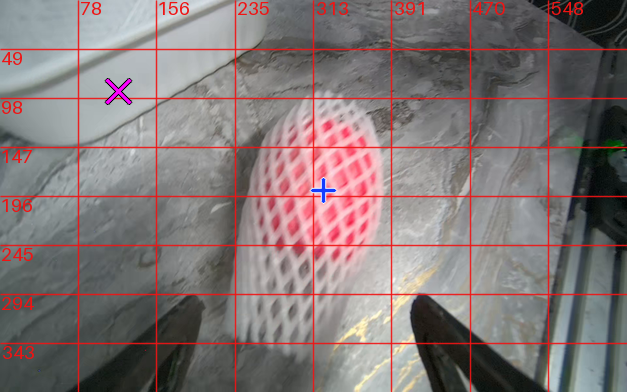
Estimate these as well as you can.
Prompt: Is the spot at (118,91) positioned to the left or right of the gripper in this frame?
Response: The spot at (118,91)? left.

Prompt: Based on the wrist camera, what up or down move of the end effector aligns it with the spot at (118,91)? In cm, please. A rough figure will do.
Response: Shift 7 cm up to line up.

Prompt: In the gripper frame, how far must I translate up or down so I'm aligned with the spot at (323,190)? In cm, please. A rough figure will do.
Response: Offset is 3 cm up.

